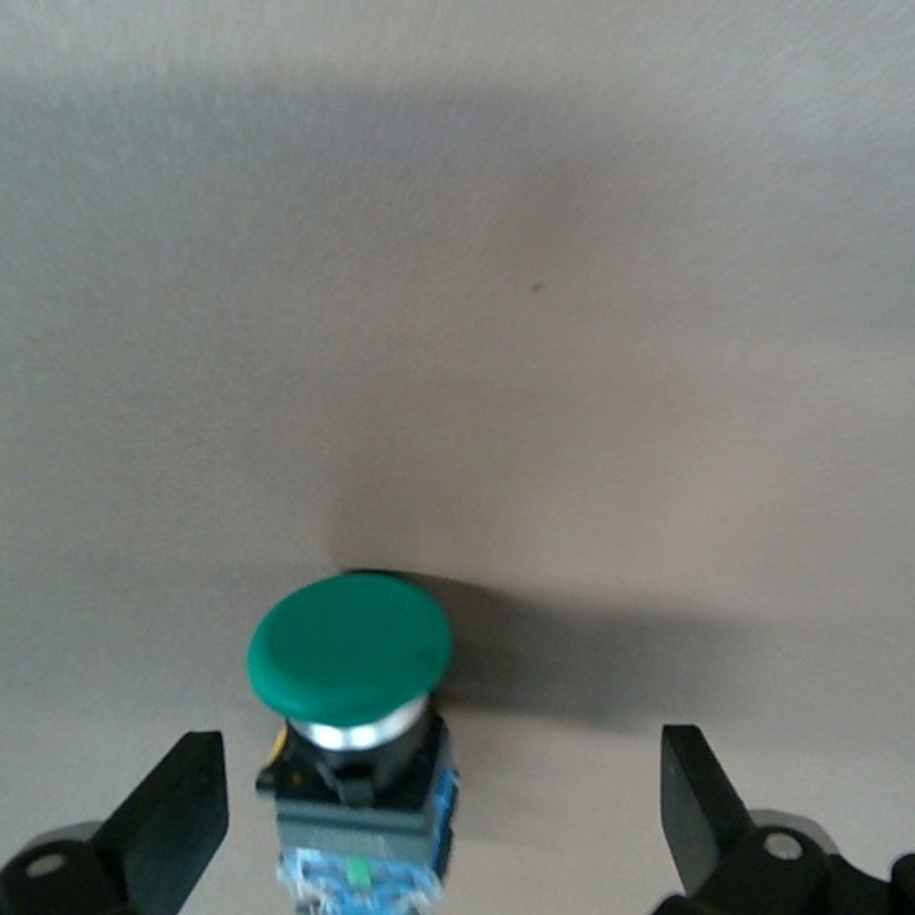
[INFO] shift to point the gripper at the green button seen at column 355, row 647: 1.6 centimetres to the left; 3.0 centimetres up
